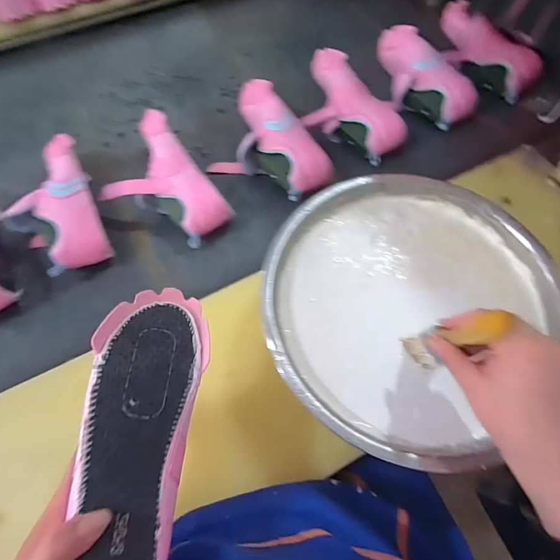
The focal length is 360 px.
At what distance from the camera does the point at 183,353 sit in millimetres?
306

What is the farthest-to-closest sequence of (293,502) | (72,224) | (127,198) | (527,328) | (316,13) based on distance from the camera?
(316,13), (127,198), (72,224), (293,502), (527,328)

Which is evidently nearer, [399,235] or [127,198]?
[399,235]

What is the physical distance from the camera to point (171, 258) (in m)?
0.577

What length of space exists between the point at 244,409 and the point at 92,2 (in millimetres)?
937

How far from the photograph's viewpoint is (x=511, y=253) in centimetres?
44.1

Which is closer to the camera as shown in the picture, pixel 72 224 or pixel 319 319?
pixel 319 319

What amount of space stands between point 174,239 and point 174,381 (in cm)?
34.6

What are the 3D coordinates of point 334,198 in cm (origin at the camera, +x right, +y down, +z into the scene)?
(7.1, -10.7, 46.4)

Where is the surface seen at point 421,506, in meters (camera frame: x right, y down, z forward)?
(0.152, 0.243, 0.383)

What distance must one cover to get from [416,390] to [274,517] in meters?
0.189

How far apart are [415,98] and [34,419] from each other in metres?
0.818

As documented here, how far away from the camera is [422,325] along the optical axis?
1.316 feet

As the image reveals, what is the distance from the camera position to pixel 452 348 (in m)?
0.316

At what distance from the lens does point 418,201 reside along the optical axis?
477 millimetres

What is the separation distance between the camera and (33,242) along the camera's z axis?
567mm

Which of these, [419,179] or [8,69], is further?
[8,69]

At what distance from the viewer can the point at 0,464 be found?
1.369ft

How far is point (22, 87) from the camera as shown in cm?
73.9

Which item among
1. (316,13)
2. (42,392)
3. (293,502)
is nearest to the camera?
(293,502)

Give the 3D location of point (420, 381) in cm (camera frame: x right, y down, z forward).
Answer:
(15.1, 11.0, 38.3)

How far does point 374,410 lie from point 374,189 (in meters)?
0.279

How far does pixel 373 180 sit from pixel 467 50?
1.792ft
